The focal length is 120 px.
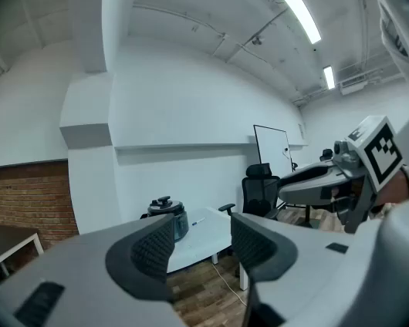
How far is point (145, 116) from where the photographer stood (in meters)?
0.982

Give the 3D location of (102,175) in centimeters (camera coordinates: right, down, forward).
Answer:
(-79.8, 10.3, 74.0)

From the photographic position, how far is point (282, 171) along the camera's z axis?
72.12 inches

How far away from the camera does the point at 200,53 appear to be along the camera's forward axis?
4.799 feet

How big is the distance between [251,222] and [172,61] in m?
1.828

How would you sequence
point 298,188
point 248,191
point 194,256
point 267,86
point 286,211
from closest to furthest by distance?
point 298,188, point 194,256, point 248,191, point 286,211, point 267,86

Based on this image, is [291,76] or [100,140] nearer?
[100,140]

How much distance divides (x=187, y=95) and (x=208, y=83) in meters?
0.444

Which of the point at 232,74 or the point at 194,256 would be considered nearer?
the point at 194,256

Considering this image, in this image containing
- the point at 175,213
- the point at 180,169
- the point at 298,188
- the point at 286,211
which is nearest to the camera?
the point at 298,188

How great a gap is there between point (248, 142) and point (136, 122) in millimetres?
1454

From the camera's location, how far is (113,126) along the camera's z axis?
0.829 m

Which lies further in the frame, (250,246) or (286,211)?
(286,211)

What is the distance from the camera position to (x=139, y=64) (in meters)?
0.965

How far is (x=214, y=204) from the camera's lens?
1.424m

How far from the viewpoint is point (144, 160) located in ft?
3.556

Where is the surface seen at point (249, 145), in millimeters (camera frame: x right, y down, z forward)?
(722, -287, 1781)

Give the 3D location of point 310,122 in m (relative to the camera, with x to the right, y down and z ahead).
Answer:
(4.166, -1.566, 3.476)

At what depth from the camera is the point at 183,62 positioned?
1.268m

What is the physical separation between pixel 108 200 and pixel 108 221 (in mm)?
178

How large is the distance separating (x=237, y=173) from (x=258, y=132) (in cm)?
66.8

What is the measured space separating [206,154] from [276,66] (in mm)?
2712

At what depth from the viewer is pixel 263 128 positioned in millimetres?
1654
